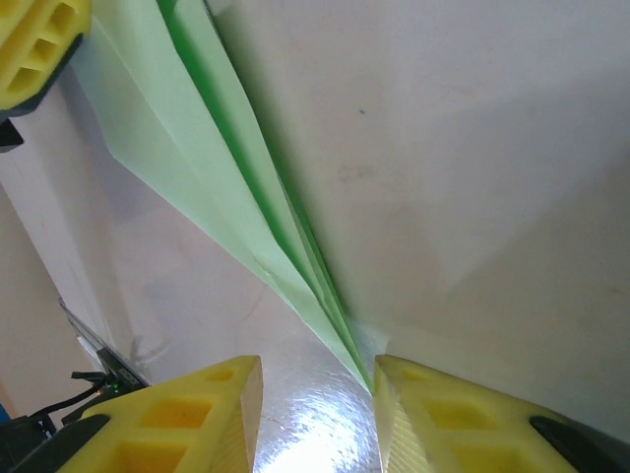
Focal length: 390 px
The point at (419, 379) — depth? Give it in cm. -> 7.9 centimeters.
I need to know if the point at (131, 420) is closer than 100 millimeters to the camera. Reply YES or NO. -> YES.
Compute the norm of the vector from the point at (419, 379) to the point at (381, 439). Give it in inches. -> 0.8 inches.
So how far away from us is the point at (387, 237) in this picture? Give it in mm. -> 74 millimeters.
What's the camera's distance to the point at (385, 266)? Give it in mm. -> 77 millimeters.
